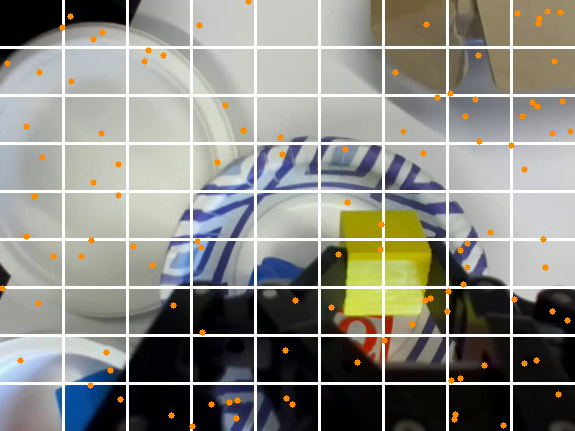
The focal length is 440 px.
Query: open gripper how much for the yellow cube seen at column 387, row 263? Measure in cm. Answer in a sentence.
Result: It's about 2.9 centimeters across.
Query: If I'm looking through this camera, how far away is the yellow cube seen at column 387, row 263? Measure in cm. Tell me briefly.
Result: 15.2 centimeters, roughly.
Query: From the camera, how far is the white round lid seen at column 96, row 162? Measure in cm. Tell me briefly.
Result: Around 24.2 centimeters.
